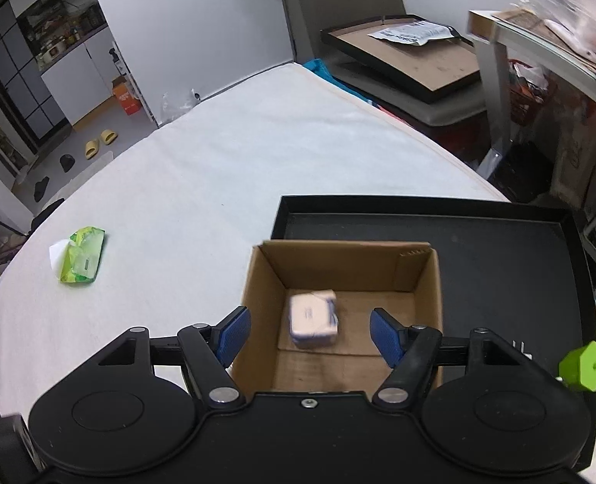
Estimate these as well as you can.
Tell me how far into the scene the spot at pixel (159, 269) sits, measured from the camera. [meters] 0.368m
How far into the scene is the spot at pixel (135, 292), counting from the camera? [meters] 0.357m
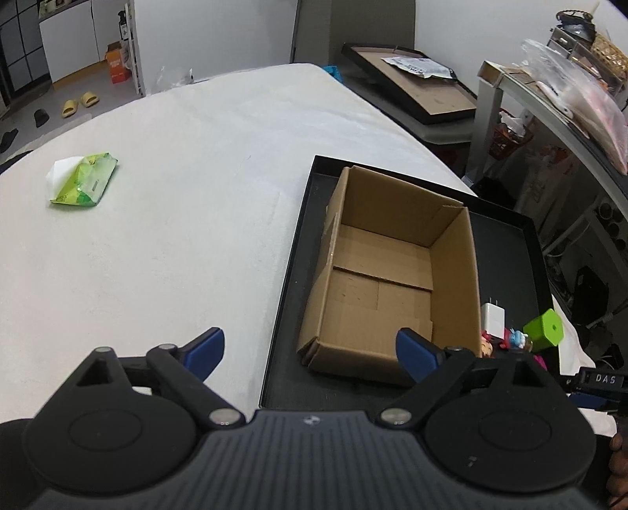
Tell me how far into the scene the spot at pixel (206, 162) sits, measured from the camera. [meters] 0.420m
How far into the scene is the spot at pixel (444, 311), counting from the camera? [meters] 0.297m
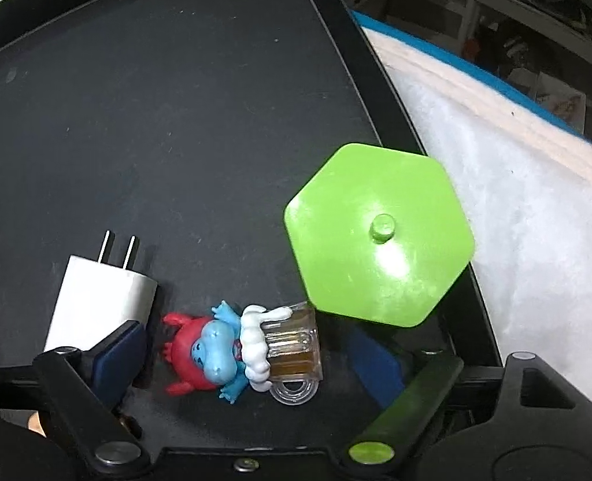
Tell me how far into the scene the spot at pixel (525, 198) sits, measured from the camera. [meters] 0.158m
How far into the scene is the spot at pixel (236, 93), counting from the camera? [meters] 0.189m
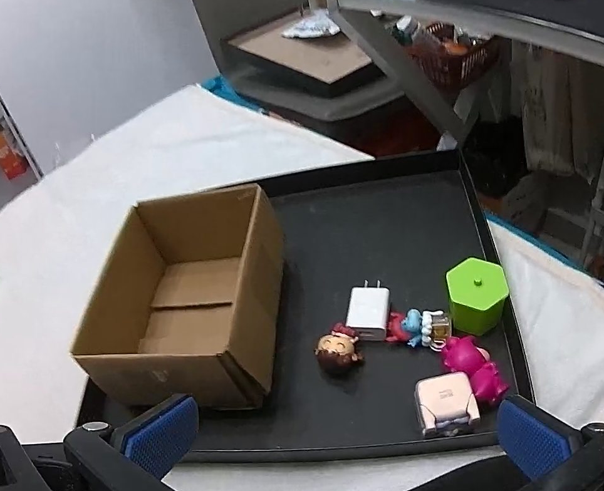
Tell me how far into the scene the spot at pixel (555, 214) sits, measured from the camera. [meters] 0.982m
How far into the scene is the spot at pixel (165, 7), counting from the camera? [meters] 1.662m
